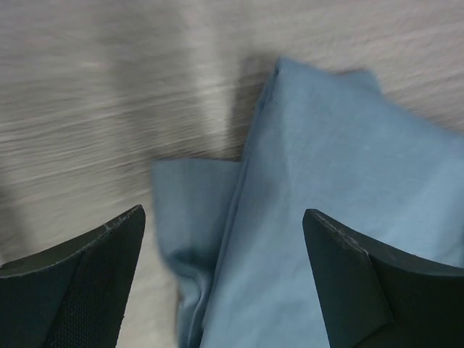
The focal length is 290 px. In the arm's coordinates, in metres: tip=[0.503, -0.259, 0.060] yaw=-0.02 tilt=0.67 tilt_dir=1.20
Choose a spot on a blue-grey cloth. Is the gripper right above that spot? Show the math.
Blue-grey cloth: at (330, 148)
Spot straight below the gripper: (212, 190)
Error right in the image ≈ 0.075 m
Error up in the image ≈ 0.025 m
Image right, in the arm's axes = (cos(yaw), sin(yaw)) = (cos(-0.02), sin(-0.02)) = (1.000, -0.020)
Image up, in the arm's axes = (-sin(yaw), cos(yaw)) = (0.020, 1.000)
Move = error right × image right + error up × image up = 0.075 × (1.000, -0.020) + 0.025 × (0.020, 1.000) = (0.075, 0.024) m
Target = tip + move = (0.503, -0.259) + (0.075, 0.024) = (0.578, -0.235) m
Length of the move = √(0.075² + 0.024²) = 0.079 m
Lined up (within 0.02 m)? 0.079 ≥ 0.02, so no
